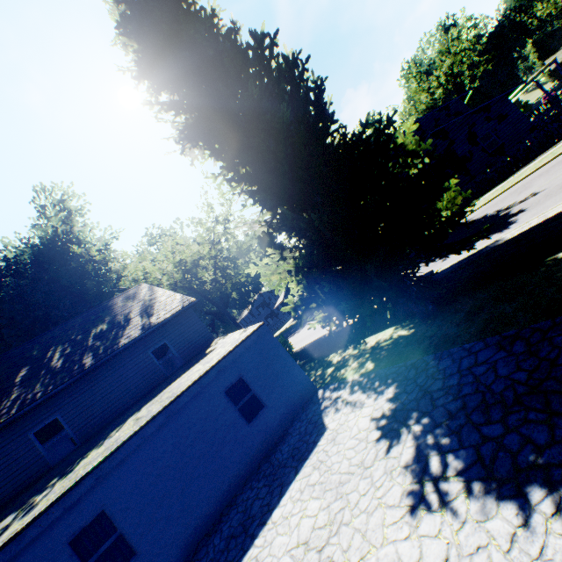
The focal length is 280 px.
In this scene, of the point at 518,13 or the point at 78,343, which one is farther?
the point at 518,13

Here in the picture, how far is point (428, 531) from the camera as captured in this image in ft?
11.9

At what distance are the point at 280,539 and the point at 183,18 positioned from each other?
549 inches

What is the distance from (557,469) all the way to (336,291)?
21.3 feet

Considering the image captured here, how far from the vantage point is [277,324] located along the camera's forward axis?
2704 inches

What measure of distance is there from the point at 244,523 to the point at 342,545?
3.62 m

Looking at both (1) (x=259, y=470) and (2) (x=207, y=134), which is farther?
(2) (x=207, y=134)

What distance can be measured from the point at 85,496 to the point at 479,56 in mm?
107493

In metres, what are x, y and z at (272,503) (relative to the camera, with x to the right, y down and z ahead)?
(-0.20, 5.33, 6.73)

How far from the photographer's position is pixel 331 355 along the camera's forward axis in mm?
14094

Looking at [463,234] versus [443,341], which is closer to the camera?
[443,341]

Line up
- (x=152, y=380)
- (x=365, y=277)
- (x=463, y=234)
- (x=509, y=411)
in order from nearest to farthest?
(x=509, y=411) → (x=365, y=277) → (x=152, y=380) → (x=463, y=234)

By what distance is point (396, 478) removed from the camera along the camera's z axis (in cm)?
471

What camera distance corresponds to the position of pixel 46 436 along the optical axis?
16969mm

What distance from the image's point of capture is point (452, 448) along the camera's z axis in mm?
4410

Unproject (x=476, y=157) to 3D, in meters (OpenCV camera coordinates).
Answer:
(16.63, -10.50, 23.92)

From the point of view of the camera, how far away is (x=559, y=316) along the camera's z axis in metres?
5.12

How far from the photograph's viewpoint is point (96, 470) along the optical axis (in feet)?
24.5

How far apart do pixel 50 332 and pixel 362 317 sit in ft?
58.4

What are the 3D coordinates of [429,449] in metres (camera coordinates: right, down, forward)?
(2.50, 2.82, 4.72)

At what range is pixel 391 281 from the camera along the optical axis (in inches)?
320

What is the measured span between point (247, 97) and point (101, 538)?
12457 millimetres

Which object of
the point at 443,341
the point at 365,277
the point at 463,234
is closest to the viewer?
the point at 443,341
